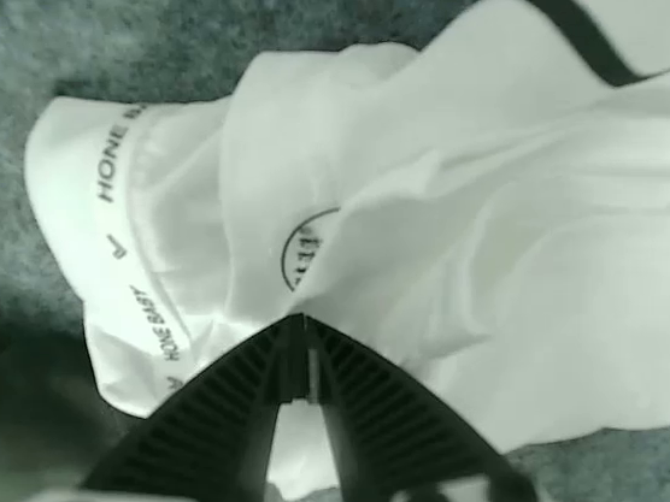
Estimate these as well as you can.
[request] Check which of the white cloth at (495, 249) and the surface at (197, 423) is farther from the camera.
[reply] The white cloth at (495, 249).
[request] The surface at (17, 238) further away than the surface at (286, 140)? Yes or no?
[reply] Yes.
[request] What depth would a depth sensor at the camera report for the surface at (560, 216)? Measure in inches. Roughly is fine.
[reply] Approx. 4 inches.
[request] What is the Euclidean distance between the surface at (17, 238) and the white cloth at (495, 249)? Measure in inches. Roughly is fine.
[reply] Approx. 4 inches.
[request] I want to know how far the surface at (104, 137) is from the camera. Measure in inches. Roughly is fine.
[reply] Approx. 4 inches.
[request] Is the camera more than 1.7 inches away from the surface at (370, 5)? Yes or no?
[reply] Yes.
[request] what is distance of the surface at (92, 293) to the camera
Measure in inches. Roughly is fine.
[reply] Approx. 4 inches.
